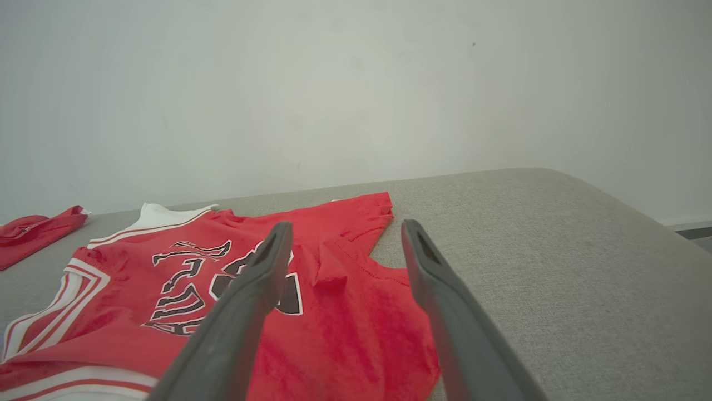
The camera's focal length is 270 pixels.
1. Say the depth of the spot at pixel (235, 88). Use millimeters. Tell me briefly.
Seen from the camera, the spot at pixel (235, 88) lies at a depth of 555mm.
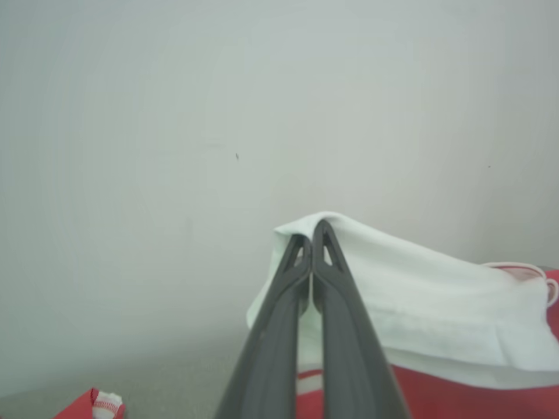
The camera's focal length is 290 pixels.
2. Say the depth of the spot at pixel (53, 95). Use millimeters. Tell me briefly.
Seen from the camera, the spot at pixel (53, 95) lies at a depth of 389mm.
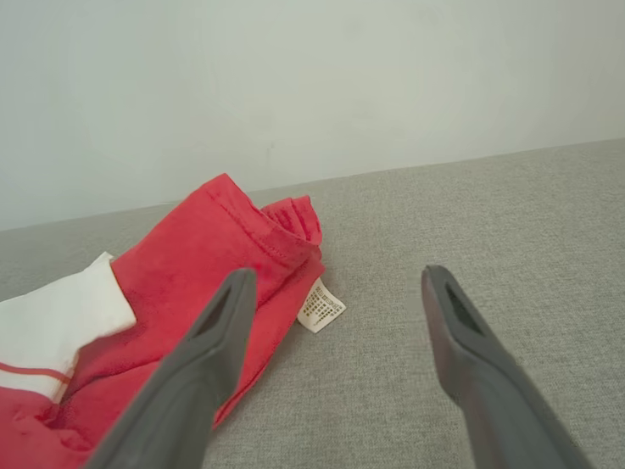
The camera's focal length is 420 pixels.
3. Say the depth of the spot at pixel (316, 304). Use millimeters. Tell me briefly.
Seen from the camera, the spot at pixel (316, 304) lies at a depth of 254mm.
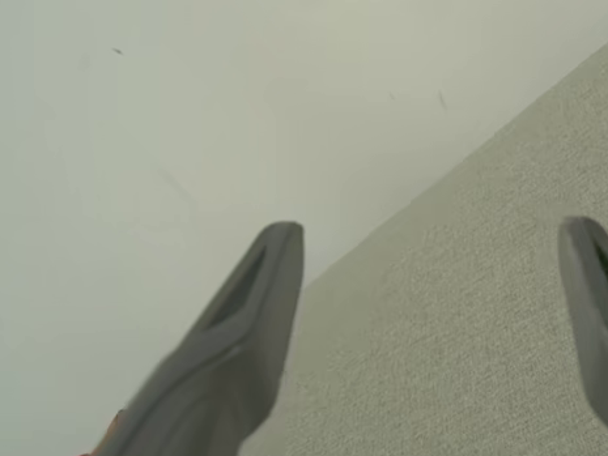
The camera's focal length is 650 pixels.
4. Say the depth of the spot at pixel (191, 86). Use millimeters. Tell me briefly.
Seen from the camera, the spot at pixel (191, 86) lies at a depth of 647mm.
